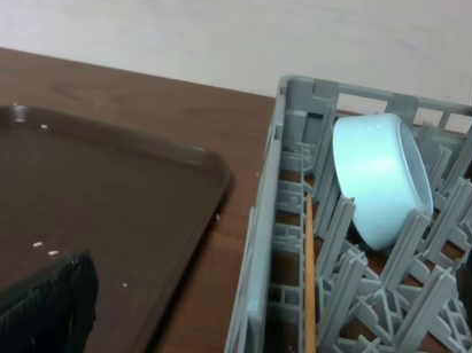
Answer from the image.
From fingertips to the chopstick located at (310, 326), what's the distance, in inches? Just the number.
7.1
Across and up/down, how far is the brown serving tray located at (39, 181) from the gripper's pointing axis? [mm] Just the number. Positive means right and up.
-223, -107
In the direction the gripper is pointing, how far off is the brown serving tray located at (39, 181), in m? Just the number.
0.233
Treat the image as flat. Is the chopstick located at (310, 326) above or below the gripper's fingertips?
below
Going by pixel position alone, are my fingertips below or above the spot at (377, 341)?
above
